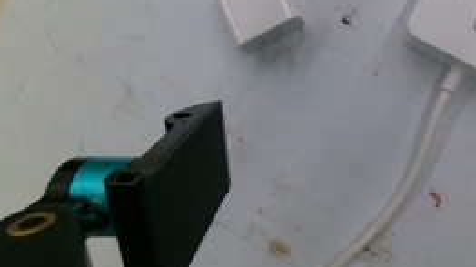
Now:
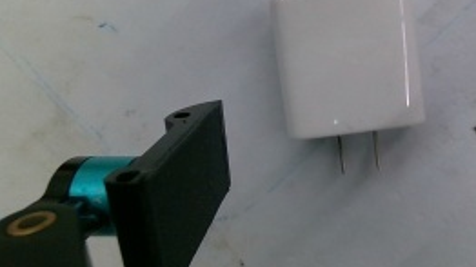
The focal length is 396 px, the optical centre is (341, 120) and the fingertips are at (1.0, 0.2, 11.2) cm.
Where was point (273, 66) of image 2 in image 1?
[227, 27]
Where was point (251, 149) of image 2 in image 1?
[228, 73]
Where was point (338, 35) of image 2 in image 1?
out of view
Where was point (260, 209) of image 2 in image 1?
[243, 104]
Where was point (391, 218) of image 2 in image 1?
[314, 85]
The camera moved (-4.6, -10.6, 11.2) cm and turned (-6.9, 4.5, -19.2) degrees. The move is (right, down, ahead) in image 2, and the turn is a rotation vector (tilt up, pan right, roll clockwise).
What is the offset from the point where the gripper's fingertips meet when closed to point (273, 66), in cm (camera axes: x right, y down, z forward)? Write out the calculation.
Match in image 1: (227, 27)
Lens distortion: small
Without the rotation = (227, 27) rotated by (6.9, -4.5, 19.2) degrees = (235, -68)
Shift in y = -68 - 66 = -134 px
Pixels from centre = -68 - 120 = -188 px
Depth = (focal length * move down - pixels from centre * move ahead) / shift = (396 * (-10.6) - (-188) * 11.2) / (-134) = (-4197.6 - (-2105.6)) / (-134) = -2092 / (-134) = 15.6 cm
Right of the camera = (x - centre x) * depth / focal length = (273 - 341) * 15.6 / 396 = -2.7 cm
Down from the camera = (y - centre y) * depth / focal length = (66 - 120) * 15.6 / 396 = -2.1 cm
From the fingertips = (right, down, depth) - fingertips = (-2.7, -2.1, 15.6) - (1.0, 0.2, 11.2) = (-3.7, -2.3, 4.4) cm
Is that point where the fingertips would close? no
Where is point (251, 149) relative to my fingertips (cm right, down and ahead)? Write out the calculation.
Match in image 1: (228, 73)
Lens distortion: small
Without the rotation = (228, 73) rotated by (6.9, -4.5, 19.2) degrees = (222, -19)
Shift in y = -19 - 149 = -168 px
Pixels from centre = -19 - 120 = -139 px
Depth = (focal length * move down - pixels from centre * move ahead) / shift = (396 * (-10.6) - (-139) * 11.2) / (-168) = (-4197.6 - (-1556.8)) / (-168) = -2640.8 / (-168) = 15.7 cm
Right of the camera = (x - centre x) * depth / focal length = (251 - 341) * 15.7 / 396 = -3.6 cm
Down from the camera = (y - centre y) * depth / focal length = (149 - 120) * 15.7 / 396 = 1.1 cm
From the fingertips = (right, down, depth) - fingertips = (-3.6, 1.1, 15.7) - (1.0, 0.2, 11.2) = (-4.6, 0.9, 4.5) cm
Is that point where the fingertips would close? no
